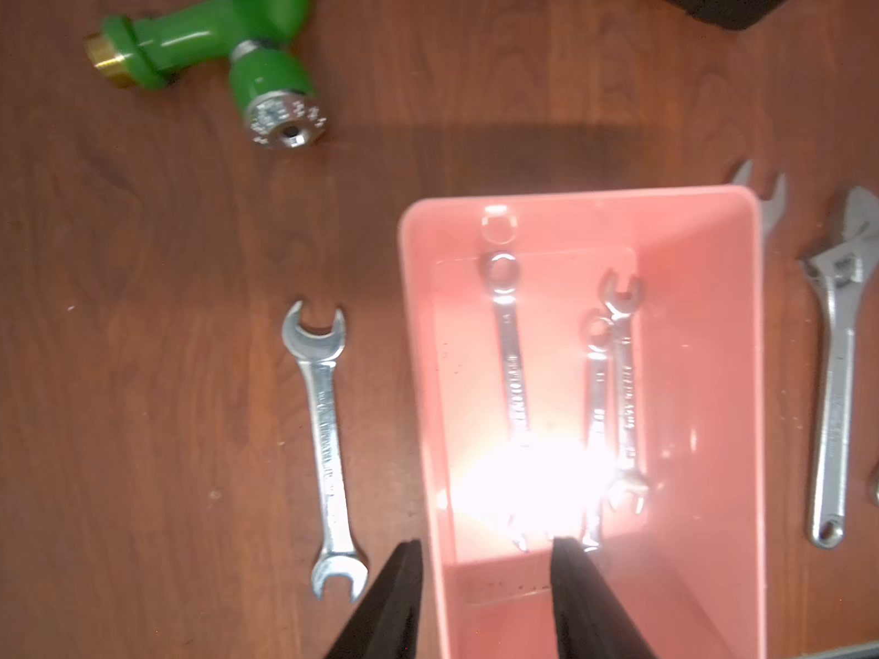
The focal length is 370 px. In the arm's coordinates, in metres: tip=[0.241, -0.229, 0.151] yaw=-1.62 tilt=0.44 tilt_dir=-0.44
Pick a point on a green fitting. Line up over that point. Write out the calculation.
Green fitting: pixel (224, 51)
Spot straight below the gripper: (453, 405)
Gap right in the picture ≈ -0.113 m
Gap up in the picture ≈ 0.177 m
Picture right, in the arm's axes = (cos(yaw), sin(yaw)) = (cos(-1.62), sin(-1.62)) = (-0.049, -0.999)
Picture up, in the arm's axes = (-sin(yaw), cos(yaw)) = (0.999, -0.049)
Move = gap right * picture right + gap up * picture up = -0.113 * (-0.049, -0.999) + 0.177 * (0.999, -0.049) = (0.182, 0.104) m
Target = tip + move = (0.241, -0.229) + (0.182, 0.104) = (0.423, -0.125) m
Distance to move = sqrt(0.182^2 + 0.104^2) = 0.210 m
Already lined up (within 0.02 m)? 0.210 >= 0.02, so no
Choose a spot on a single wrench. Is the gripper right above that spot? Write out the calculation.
Single wrench: pixel (509, 367)
Spot straight below the gripper: (453, 405)
Gap right in the picture ≈ 0.035 m
Gap up in the picture ≈ 0.022 m
Picture right, in the arm's axes = (cos(yaw), sin(yaw)) = (cos(-1.62), sin(-1.62)) = (-0.049, -0.999)
Picture up, in the arm's axes = (-sin(yaw), cos(yaw)) = (0.999, -0.049)
Move = gap right * picture right + gap up * picture up = 0.035 * (-0.049, -0.999) + 0.022 * (0.999, -0.049) = (0.020, -0.036) m
Target = tip + move = (0.241, -0.229) + (0.020, -0.036) = (0.261, -0.265) m
Distance to move = sqrt(0.020^2 + (-0.036)^2) = 0.041 m
Lined up (within 0.02 m)? 0.041 >= 0.02, so no
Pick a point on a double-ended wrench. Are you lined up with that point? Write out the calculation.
Double-ended wrench: pixel (326, 449)
Spot straight below the gripper: (453, 405)
Gap right in the picture ≈ -0.077 m
Gap up in the picture ≈ -0.022 m
Picture right, in the arm's axes = (cos(yaw), sin(yaw)) = (cos(-1.62), sin(-1.62)) = (-0.049, -0.999)
Picture up, in the arm's axes = (-sin(yaw), cos(yaw)) = (0.999, -0.049)
Move = gap right * picture right + gap up * picture up = -0.077 * (-0.049, -0.999) + (-0.022) * (0.999, -0.049) = (-0.018, 0.078) m
Target = tip + move = (0.241, -0.229) + (-0.018, 0.078) = (0.223, -0.151) m
Distance to move = sqrt((-0.018)^2 + 0.078^2) = 0.080 m
Lined up (within 0.02 m)? 0.080 >= 0.02, so no
